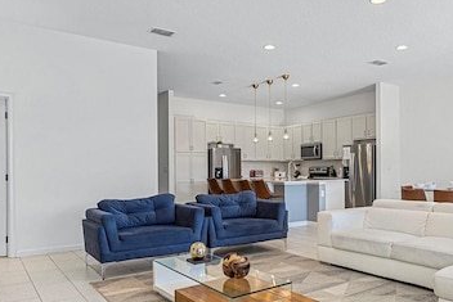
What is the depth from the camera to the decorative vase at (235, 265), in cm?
303.3
